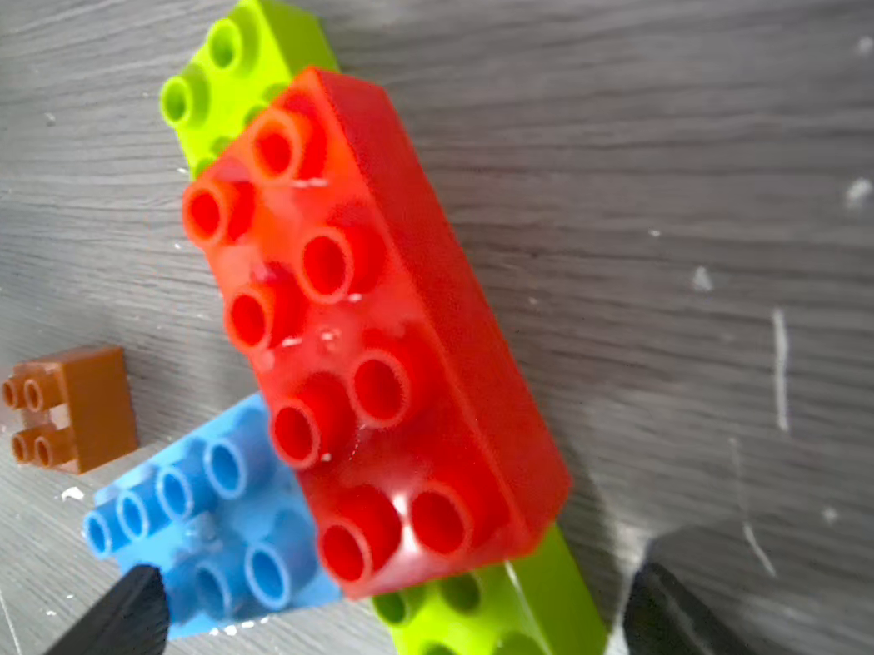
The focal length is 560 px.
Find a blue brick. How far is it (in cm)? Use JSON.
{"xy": [204, 514], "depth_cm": 10.3}
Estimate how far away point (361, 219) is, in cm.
8.5
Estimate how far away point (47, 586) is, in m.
0.24
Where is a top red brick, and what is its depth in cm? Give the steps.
Pixel: (410, 435)
Endpoints: (255, 119), (470, 568)
Apparent span = sqrt((470 - 255)^2 + (568 - 119)^2) = 498 px
Real span ≈ 6.9 cm
Depth = focal length * real span / apparent span = 560 * 6.9 / 498 = 7.8 cm
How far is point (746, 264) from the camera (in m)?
0.08
